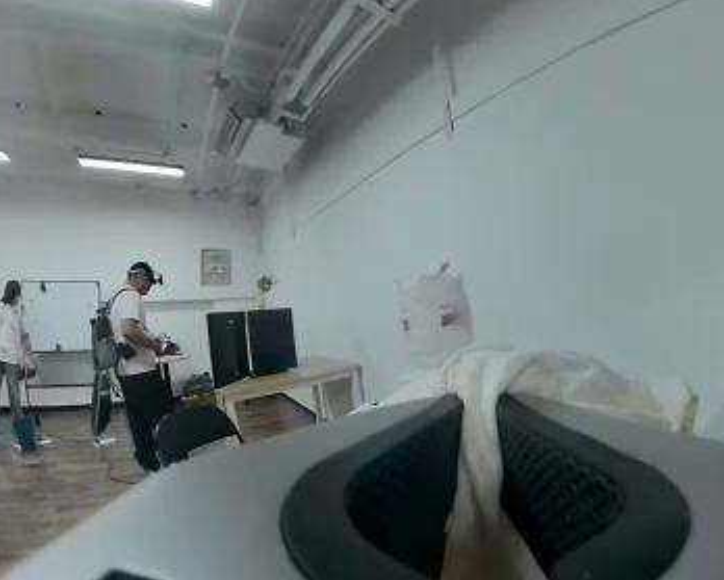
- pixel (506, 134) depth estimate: 48.0 inches
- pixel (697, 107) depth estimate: 20.1 inches
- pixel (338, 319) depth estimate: 112.3 inches
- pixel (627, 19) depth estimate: 25.1 inches
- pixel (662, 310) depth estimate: 28.6 inches
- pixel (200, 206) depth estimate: 195.0 inches
